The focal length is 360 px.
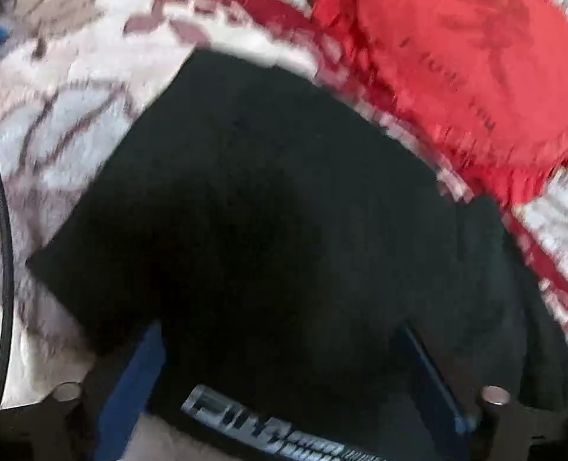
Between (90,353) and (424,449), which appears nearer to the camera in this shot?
(90,353)

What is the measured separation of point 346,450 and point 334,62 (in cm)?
29.7

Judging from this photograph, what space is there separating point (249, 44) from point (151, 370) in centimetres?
24.0

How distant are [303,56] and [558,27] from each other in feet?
1.136

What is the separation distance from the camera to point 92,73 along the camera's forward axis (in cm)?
16.9

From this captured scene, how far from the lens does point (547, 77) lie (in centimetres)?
31.3

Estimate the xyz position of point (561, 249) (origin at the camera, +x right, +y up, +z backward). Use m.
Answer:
(0.497, -0.034, -0.512)

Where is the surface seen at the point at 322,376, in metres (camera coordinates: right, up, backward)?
(0.016, -0.058, -0.137)

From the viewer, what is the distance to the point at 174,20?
23.2cm

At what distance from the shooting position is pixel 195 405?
0.122 m

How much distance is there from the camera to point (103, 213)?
12.3cm

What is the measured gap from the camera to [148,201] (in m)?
0.127

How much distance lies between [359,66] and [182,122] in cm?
25.0

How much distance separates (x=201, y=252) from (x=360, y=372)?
0.082 m

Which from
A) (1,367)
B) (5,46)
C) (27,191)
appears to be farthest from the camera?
(5,46)

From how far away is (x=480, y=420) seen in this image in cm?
6.6

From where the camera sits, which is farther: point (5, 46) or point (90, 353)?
point (5, 46)

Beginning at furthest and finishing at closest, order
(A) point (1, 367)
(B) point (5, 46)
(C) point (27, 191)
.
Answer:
(B) point (5, 46), (C) point (27, 191), (A) point (1, 367)

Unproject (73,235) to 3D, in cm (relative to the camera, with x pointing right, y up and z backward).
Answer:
(-7.7, -0.2, -11.7)

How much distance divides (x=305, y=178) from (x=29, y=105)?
0.144 meters

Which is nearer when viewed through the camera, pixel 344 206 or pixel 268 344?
pixel 268 344

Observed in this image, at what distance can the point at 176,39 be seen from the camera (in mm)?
218

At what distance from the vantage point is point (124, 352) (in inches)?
3.56
